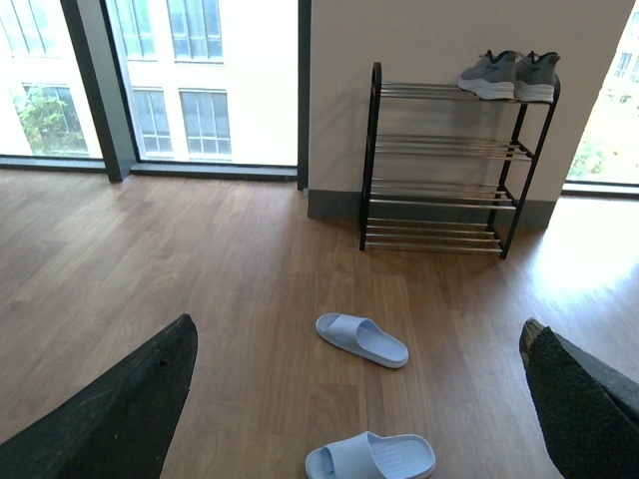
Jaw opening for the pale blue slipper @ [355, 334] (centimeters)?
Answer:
7.9 cm
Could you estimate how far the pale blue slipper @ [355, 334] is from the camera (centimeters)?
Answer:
82.3 cm
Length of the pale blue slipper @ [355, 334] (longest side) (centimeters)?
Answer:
20.6 cm
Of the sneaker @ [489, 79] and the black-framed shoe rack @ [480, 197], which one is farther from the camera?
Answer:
The black-framed shoe rack
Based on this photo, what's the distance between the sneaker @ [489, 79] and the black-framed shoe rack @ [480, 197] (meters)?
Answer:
0.413 m
